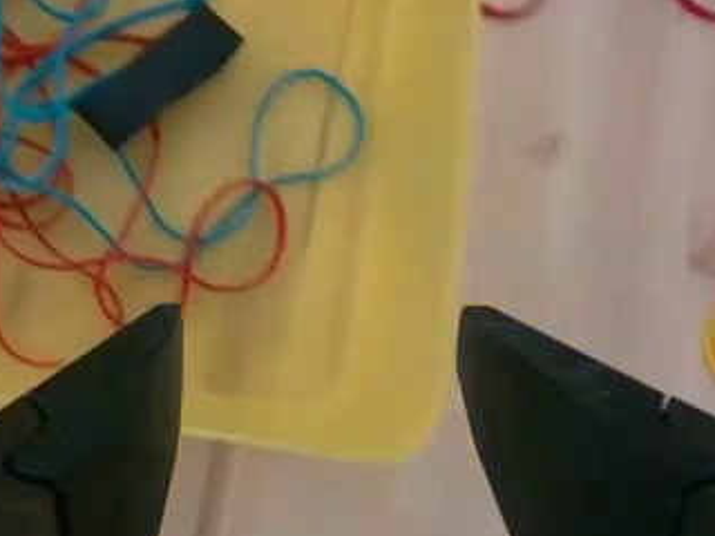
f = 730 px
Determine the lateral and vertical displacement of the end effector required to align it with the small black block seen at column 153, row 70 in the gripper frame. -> left: 4.3 centimeters, up: 2.0 centimeters
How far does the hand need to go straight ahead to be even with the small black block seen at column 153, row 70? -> around 12.5 centimeters
